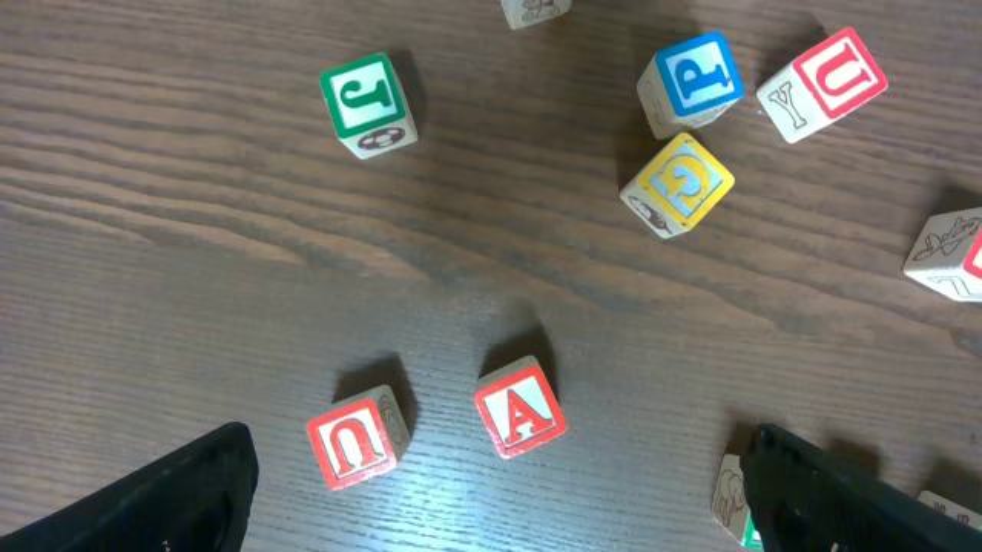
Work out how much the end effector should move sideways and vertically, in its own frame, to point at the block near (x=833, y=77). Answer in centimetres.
Right by 14 centimetres, up by 6 centimetres
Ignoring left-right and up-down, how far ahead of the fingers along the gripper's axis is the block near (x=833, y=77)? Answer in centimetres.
15 centimetres
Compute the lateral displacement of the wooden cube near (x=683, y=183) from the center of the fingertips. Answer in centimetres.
Right by 8 centimetres
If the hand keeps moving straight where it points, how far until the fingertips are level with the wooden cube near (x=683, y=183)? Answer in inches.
5 inches
